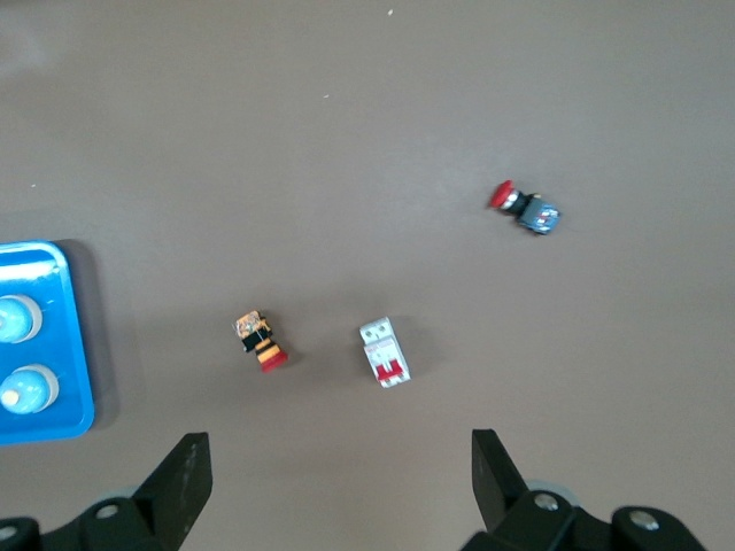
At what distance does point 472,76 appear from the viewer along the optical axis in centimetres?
54.3

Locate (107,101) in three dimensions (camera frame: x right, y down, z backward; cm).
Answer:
(-33.7, -22.6, -56.5)

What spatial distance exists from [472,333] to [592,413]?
0.630 ft

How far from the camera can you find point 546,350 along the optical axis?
57.5 centimetres

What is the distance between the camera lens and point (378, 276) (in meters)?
0.57

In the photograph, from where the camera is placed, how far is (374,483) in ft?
1.99

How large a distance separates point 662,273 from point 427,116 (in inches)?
14.05

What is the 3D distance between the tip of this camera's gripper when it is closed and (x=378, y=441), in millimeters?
464

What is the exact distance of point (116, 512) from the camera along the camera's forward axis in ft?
0.34

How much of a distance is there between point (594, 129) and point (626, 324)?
0.25m

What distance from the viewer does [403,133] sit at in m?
0.55

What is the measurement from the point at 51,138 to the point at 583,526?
0.70 meters

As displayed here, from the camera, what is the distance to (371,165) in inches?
22.05

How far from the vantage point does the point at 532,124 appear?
54.6cm

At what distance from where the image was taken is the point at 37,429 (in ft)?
1.97

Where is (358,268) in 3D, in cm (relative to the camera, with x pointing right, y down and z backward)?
(-1.4, -1.2, -57.5)

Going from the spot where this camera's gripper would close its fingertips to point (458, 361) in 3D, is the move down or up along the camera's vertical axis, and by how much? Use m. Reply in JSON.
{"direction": "down", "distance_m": 0.050}

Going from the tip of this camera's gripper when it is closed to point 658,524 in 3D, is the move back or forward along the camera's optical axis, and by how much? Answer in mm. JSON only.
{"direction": "back", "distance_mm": 71}

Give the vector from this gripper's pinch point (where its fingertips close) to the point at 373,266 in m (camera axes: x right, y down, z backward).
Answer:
(0.016, -0.073, -0.410)

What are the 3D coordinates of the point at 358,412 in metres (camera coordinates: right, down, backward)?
(-0.015, 0.181, -0.595)

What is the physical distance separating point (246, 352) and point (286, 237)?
0.16 meters

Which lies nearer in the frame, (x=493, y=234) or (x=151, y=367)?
(x=493, y=234)

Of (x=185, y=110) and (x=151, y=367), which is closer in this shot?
(x=185, y=110)

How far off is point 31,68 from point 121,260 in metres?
0.27
